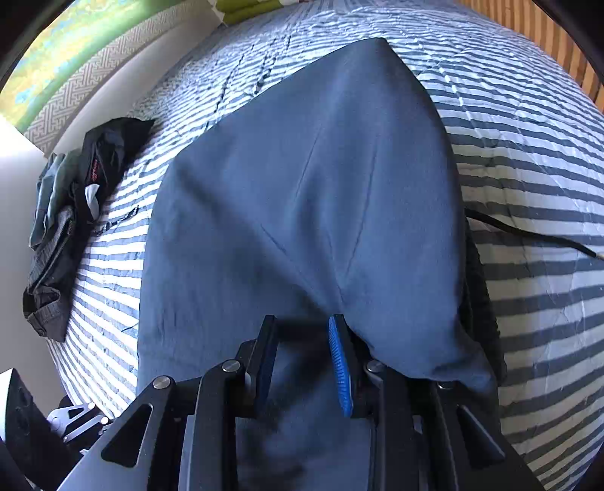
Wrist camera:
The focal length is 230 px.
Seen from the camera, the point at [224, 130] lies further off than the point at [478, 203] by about 42 mm.
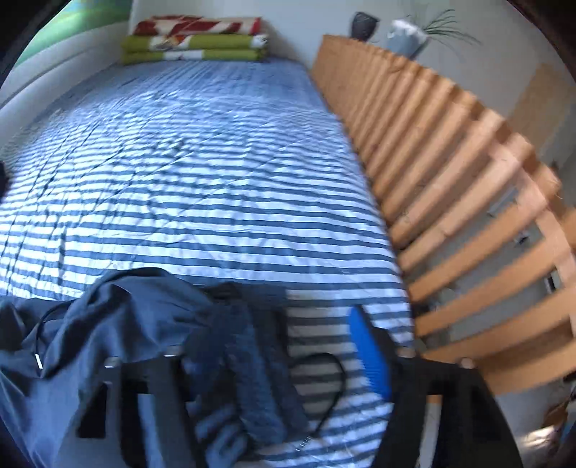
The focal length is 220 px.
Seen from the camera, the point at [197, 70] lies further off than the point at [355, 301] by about 383 mm.
